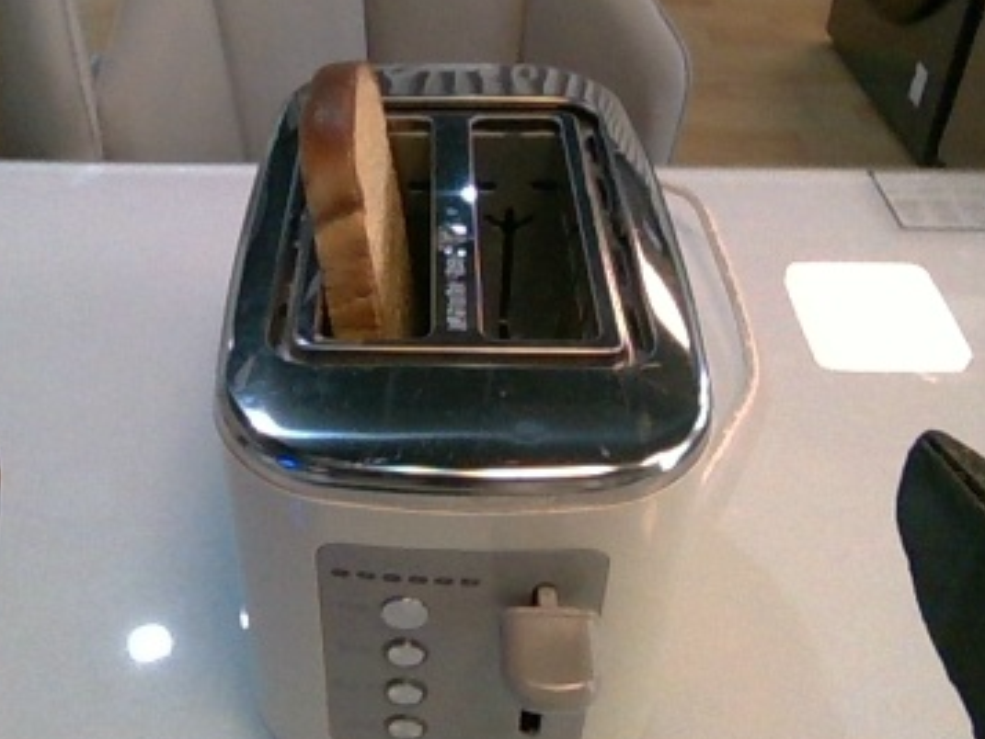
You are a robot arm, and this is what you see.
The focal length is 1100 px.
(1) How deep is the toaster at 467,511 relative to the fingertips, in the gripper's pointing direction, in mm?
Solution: 148
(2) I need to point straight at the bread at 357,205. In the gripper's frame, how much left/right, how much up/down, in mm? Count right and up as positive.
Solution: (-8, -107)
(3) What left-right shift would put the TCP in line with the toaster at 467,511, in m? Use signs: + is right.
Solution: 0.023
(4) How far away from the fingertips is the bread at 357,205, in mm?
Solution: 261
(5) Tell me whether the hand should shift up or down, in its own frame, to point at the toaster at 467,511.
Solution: down
